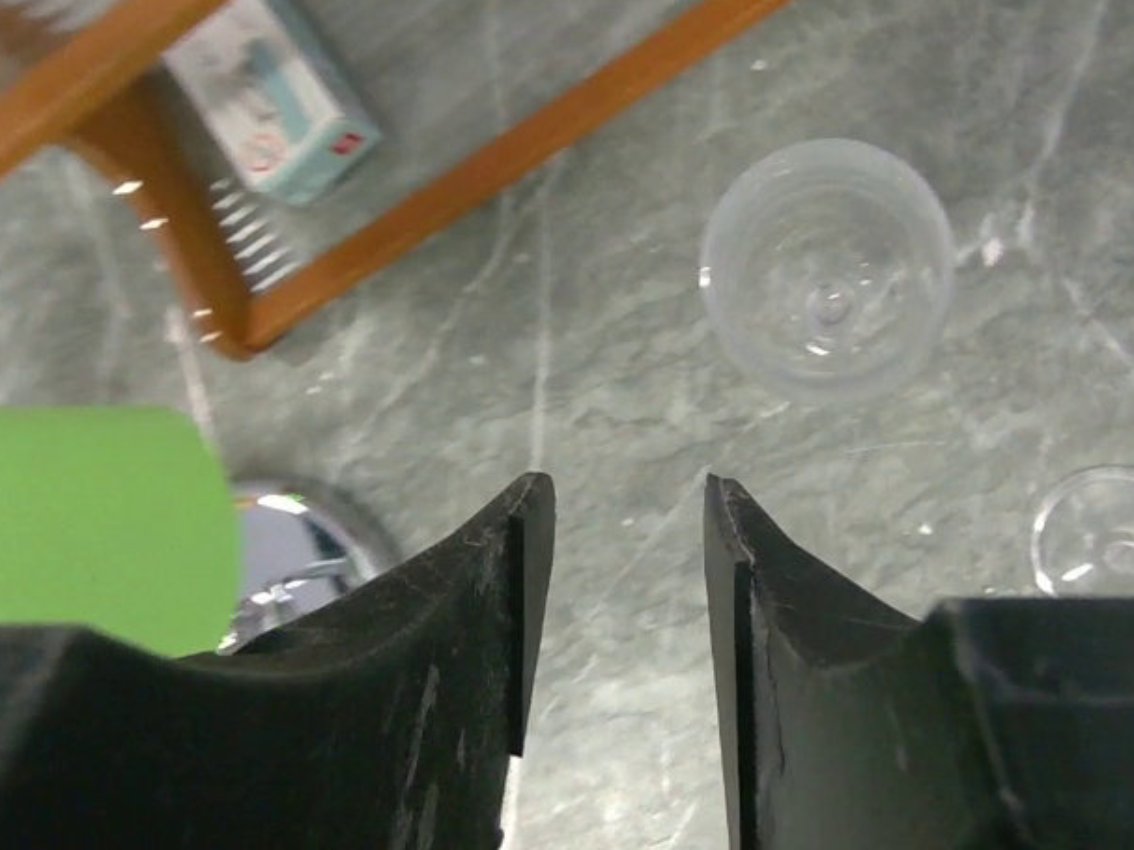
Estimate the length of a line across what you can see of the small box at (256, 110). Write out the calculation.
True span ~ 6.4 cm
Opposite edges: (215, 139), (330, 61)
Apparent span = sqrt((330 - 215)**2 + (139 - 61)**2) = 139 px
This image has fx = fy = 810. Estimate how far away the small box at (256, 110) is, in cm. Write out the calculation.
Distance = focal length * true span / apparent span = 810 * 6.4 / 139 = 37.3 cm
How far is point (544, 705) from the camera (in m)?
0.39
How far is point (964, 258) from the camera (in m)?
0.35
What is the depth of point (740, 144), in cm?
37.1
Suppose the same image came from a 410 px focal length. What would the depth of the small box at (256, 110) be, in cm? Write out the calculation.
Distance = focal length * true span / apparent span = 410 * 6.4 / 139 = 18.9 cm
